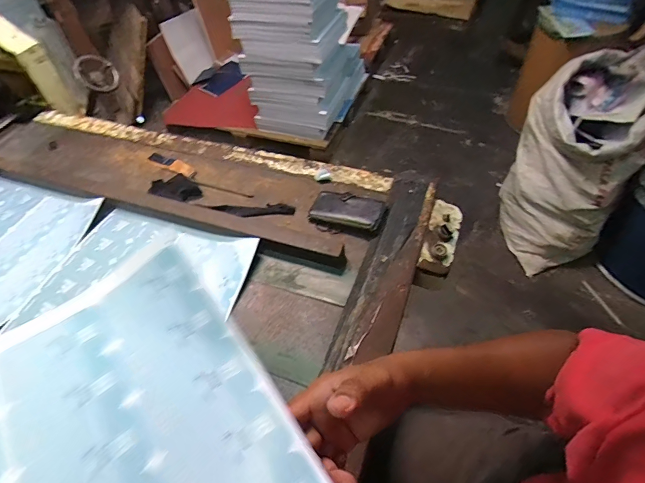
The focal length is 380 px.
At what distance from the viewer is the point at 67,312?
0.359 meters

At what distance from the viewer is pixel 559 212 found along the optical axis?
1412 mm

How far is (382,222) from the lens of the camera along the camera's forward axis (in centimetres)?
74.9

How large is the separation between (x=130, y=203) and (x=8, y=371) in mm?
581

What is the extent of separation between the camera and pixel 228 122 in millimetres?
2220

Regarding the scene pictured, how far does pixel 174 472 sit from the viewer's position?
0.278 metres

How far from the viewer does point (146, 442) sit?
29.2cm

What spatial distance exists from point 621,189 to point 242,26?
5.554ft

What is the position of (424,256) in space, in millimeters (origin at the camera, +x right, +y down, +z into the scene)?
(194, 29, 715)

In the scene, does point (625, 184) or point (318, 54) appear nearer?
point (625, 184)

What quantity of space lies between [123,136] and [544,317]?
5.264ft

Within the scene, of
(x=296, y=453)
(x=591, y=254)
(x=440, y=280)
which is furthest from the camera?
(x=591, y=254)

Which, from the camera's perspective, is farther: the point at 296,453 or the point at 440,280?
the point at 440,280

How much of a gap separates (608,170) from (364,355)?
1215mm

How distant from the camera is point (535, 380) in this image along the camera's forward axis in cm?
40.5

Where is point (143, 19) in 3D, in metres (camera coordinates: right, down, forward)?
(-1.033, -1.280, 2.163)

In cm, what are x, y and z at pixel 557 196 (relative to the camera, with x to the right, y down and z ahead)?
(86.6, -16.5, 138.5)

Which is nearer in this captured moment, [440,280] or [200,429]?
[200,429]

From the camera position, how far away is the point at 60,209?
87.9 centimetres

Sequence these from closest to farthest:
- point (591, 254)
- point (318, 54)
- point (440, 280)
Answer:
point (440, 280)
point (591, 254)
point (318, 54)

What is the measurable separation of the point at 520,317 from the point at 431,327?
356 millimetres

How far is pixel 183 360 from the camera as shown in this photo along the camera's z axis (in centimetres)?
32.5

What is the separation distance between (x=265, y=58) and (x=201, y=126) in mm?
677
